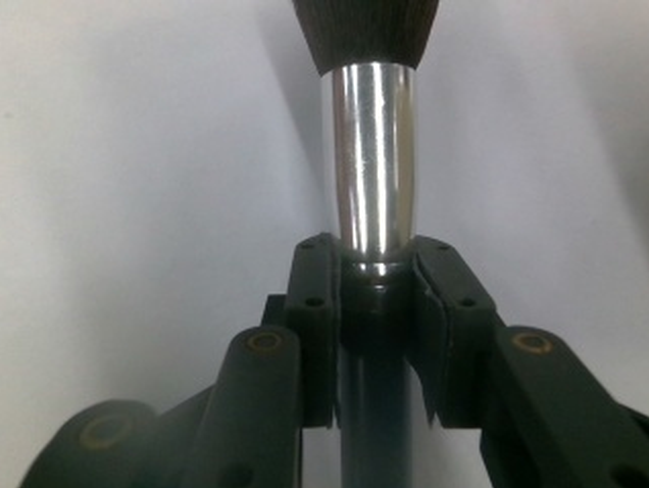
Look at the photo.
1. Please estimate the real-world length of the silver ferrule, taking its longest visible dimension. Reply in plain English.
3.7 cm or so.
